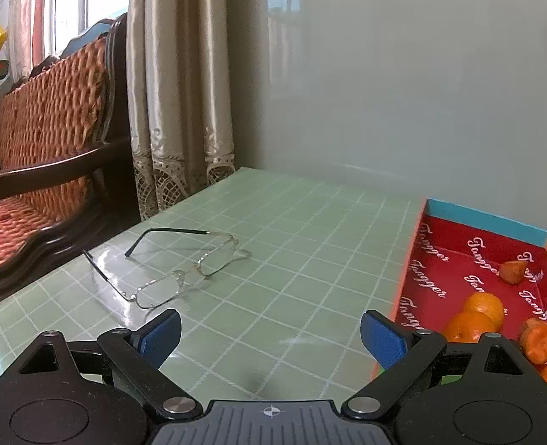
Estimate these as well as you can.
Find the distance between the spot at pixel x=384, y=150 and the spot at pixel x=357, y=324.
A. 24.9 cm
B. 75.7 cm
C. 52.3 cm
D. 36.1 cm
D
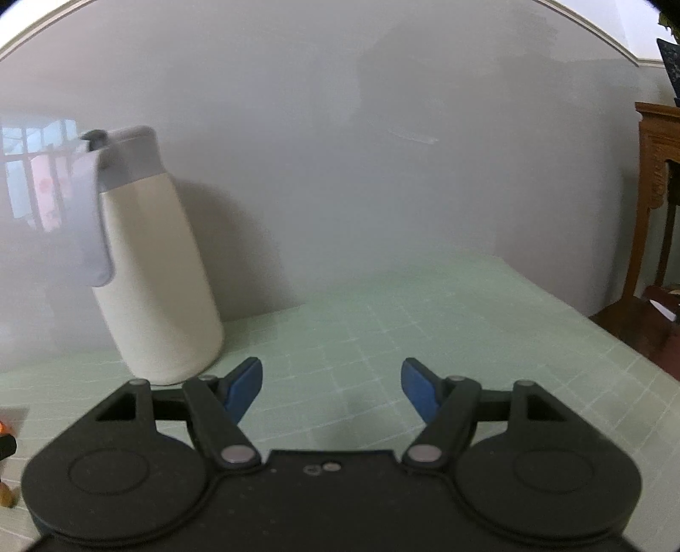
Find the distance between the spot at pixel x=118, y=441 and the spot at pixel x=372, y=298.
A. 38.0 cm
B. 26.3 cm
A
